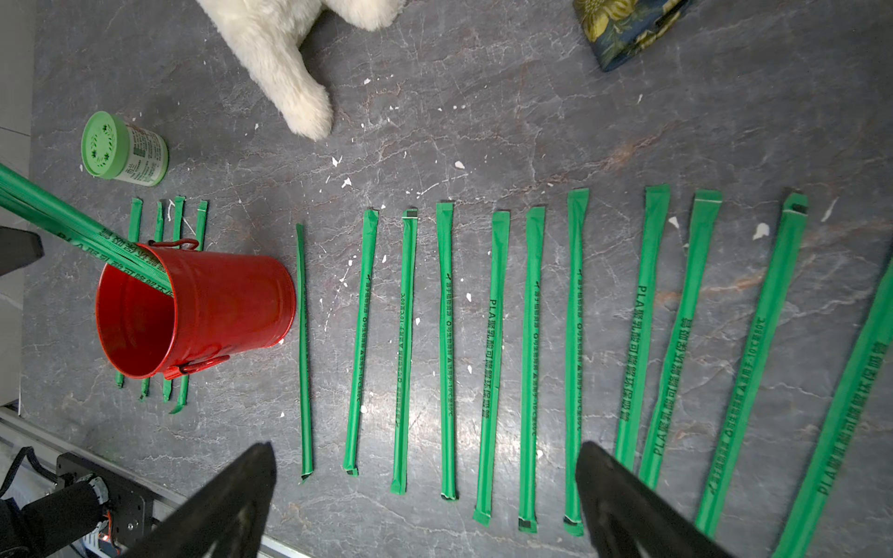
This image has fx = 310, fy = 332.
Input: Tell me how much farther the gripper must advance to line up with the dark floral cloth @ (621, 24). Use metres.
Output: 0.198 m.
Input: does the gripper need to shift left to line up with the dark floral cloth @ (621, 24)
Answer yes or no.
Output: No.
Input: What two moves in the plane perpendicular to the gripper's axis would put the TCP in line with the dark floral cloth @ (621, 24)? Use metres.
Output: Right: 0.127 m, then up: 0.137 m.
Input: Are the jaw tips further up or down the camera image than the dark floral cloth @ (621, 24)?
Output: Down.
